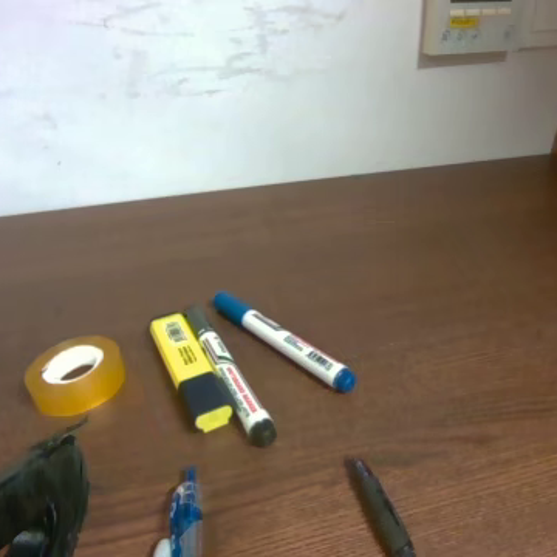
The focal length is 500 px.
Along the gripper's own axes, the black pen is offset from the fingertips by 26 millimetres right, 141 millimetres down and 99 millimetres forward.
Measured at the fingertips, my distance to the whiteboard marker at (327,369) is 232 millimetres.
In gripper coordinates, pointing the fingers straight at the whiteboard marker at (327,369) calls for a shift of 6 millimetres left and 118 millimetres down.
